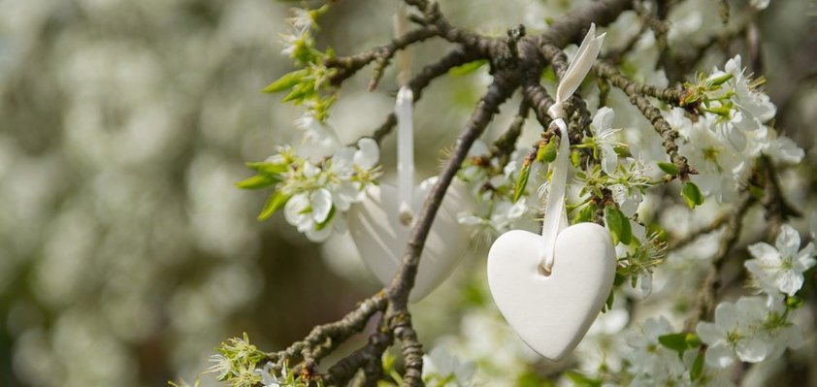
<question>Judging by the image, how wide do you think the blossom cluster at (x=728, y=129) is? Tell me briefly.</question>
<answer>I'd put it at 2.3 inches.</answer>
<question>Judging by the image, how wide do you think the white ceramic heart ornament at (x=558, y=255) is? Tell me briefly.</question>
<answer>I'd put it at 1.8 inches.</answer>
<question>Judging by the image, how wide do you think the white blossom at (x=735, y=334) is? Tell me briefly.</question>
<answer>I'd put it at 1.1 inches.</answer>
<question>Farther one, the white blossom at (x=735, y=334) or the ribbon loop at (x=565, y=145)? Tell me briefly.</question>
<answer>It's the white blossom.</answer>
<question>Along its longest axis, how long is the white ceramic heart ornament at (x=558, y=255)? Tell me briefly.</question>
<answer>Somewhere around 4.9 inches.</answer>
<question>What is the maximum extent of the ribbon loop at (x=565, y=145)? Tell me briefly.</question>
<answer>Approximately 3.7 inches.</answer>
